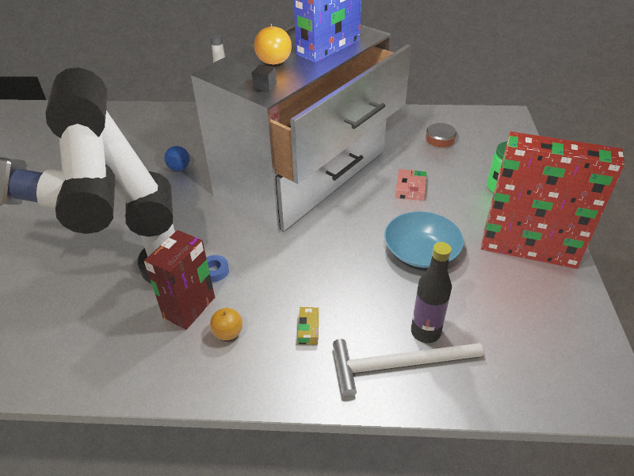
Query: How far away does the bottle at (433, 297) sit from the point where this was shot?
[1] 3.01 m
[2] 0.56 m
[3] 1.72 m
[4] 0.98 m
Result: [4] 0.98 m
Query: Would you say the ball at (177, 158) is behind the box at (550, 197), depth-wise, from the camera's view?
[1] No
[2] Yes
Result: [2] Yes
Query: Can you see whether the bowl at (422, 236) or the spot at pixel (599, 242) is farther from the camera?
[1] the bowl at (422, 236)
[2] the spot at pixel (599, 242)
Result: [2] the spot at pixel (599, 242)
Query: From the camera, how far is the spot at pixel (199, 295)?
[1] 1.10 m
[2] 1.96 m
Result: [1] 1.10 m
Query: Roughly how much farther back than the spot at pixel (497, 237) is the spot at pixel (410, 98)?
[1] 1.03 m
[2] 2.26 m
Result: [2] 2.26 m
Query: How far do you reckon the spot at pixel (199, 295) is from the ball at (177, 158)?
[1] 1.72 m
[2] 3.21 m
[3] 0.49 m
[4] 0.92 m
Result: [3] 0.49 m
